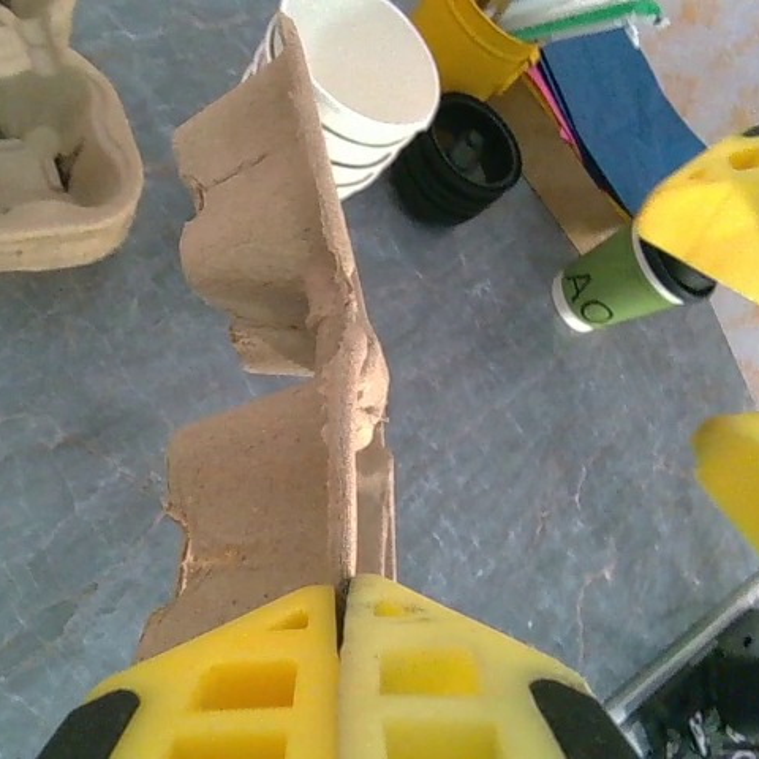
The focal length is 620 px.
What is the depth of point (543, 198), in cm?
60.1
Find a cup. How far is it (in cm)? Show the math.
Location: (623, 280)
Opposite edges: (616, 232), (640, 316)
Apparent size = √((640 - 616)² + (316 - 232)²) = 87 px
True size ≈ 7.2 cm
Depth = focal length · true size / apparent size = 620 · 7.2 / 87 = 51.3 cm
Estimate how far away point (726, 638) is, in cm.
53.2
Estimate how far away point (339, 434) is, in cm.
10.5
